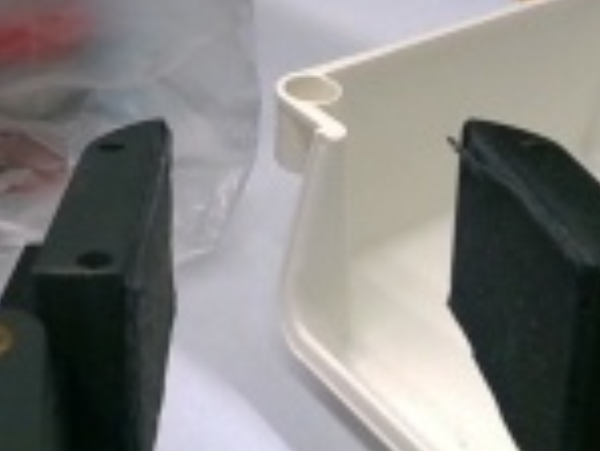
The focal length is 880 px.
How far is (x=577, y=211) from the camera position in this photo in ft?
0.269

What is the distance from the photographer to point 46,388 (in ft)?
0.207

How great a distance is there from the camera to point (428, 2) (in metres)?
0.512

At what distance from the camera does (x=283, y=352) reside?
28.5 centimetres

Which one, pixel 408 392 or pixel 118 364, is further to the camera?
pixel 408 392

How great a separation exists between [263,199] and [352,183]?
0.066 meters

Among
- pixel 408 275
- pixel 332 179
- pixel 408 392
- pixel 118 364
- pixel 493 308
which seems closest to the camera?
pixel 118 364

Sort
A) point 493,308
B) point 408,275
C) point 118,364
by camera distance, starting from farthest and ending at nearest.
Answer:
1. point 408,275
2. point 493,308
3. point 118,364

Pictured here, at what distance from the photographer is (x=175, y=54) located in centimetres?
24.3

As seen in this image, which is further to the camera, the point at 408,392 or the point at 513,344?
the point at 408,392

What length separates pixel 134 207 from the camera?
0.266 ft

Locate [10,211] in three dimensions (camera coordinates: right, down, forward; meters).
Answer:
(-0.087, -0.004, 0.258)

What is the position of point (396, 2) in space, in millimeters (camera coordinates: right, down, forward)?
(56, -132, 509)

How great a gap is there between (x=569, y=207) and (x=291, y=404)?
0.195 m

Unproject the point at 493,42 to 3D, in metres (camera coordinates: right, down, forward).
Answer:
(0.066, -0.064, 0.302)

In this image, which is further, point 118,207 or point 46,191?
point 46,191

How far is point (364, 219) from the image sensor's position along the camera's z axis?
0.996ft

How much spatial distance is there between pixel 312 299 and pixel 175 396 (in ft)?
0.170

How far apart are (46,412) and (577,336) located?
44mm

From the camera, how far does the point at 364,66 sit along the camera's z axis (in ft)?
0.875

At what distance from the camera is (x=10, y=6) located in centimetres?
22.0

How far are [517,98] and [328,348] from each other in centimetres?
13.1

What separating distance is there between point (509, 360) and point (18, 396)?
0.163ft
